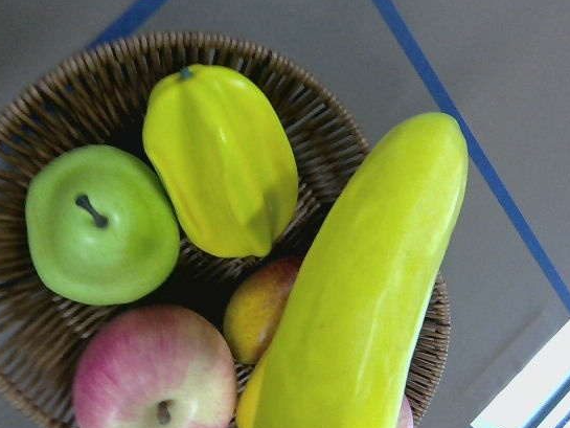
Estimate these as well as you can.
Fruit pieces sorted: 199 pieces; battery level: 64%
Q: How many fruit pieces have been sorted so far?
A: 199 pieces
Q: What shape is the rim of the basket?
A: Round
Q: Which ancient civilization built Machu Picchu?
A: The Inca
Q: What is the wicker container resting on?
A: The basket is on a grey surface with blue lines.
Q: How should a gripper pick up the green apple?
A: Gently, around its sides
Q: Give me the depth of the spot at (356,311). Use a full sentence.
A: The spot at (356,311) appears at a camera distance of 15.9 centimetres.
